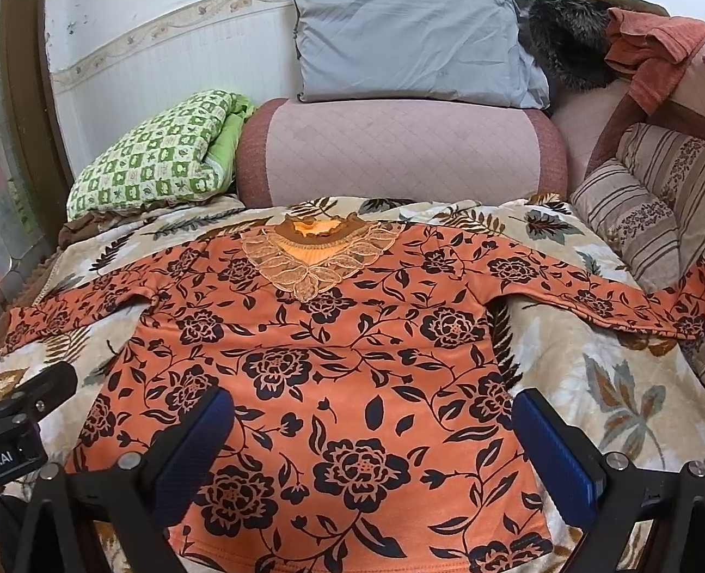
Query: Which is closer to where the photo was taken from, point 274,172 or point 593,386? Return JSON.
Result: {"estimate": "point 593,386"}
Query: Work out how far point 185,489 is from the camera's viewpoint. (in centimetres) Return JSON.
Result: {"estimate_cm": 7.1}
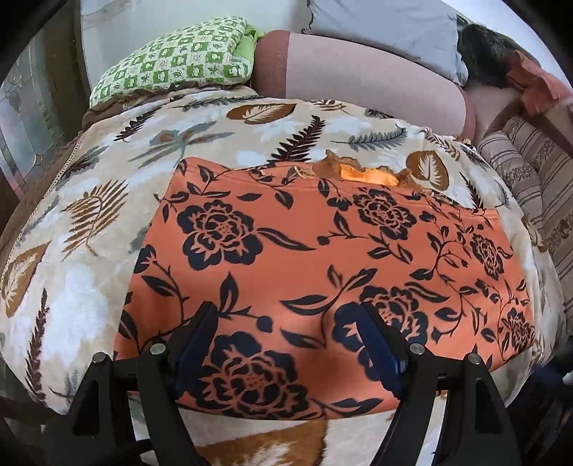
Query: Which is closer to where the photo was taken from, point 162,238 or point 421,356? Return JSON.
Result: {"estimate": "point 421,356"}
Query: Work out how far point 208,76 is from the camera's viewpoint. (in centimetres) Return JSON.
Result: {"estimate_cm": 38.9}
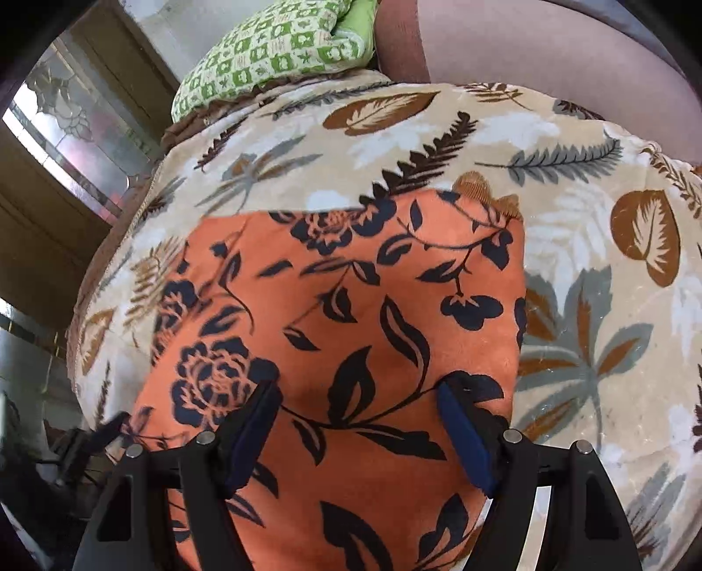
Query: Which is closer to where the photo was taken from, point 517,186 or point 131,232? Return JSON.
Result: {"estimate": "point 517,186"}
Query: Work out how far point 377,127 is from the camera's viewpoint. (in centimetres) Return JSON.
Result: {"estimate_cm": 27.8}
